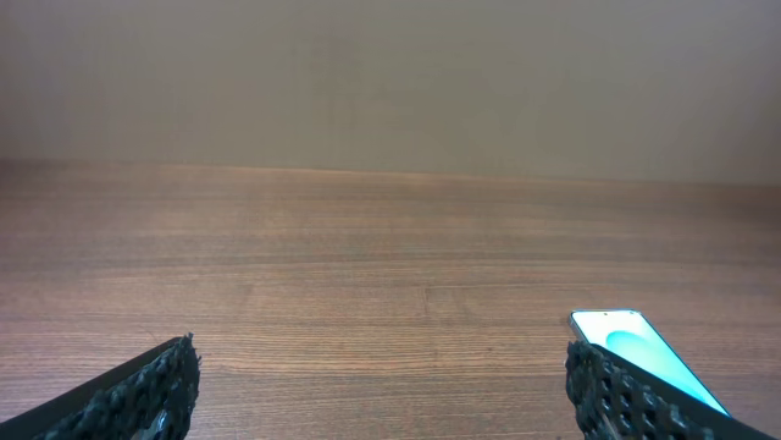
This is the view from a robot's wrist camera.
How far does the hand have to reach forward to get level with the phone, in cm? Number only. 19.7
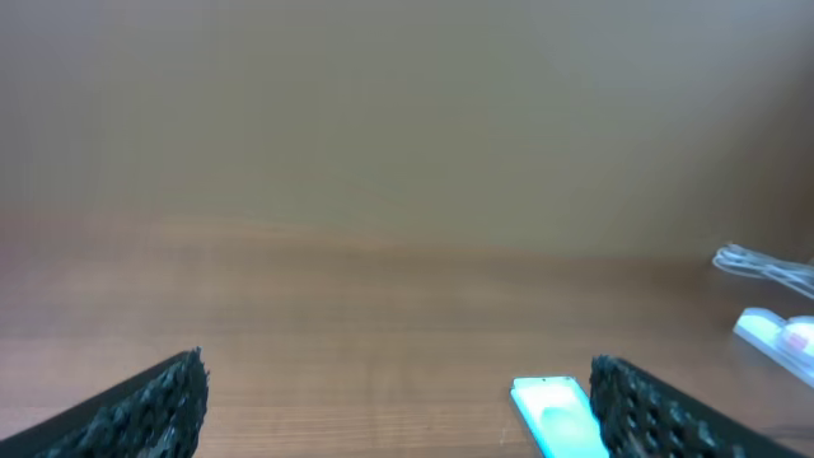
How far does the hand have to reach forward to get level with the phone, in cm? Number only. 19.3
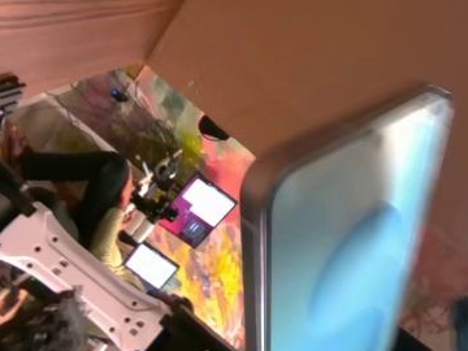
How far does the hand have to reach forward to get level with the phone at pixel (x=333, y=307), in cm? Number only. 2.1
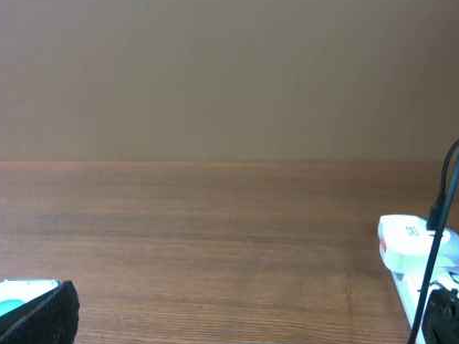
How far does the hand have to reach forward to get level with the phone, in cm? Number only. 19.6
